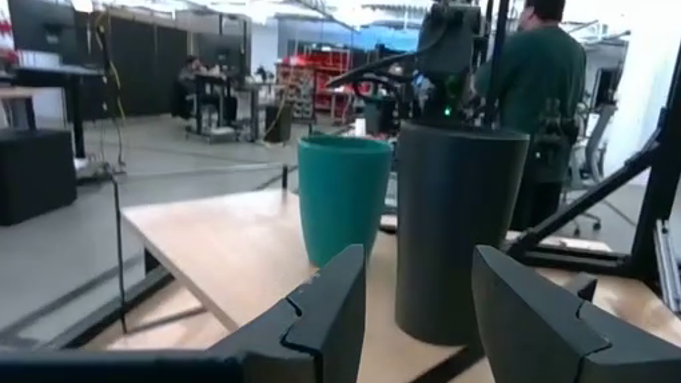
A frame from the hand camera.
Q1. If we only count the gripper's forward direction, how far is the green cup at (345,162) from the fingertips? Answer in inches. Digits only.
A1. 8.2

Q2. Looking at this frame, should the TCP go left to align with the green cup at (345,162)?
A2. Yes

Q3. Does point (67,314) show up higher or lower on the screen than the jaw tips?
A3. Lower

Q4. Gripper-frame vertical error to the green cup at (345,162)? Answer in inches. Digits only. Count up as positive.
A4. -1.3

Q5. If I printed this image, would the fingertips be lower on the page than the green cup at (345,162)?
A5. Yes

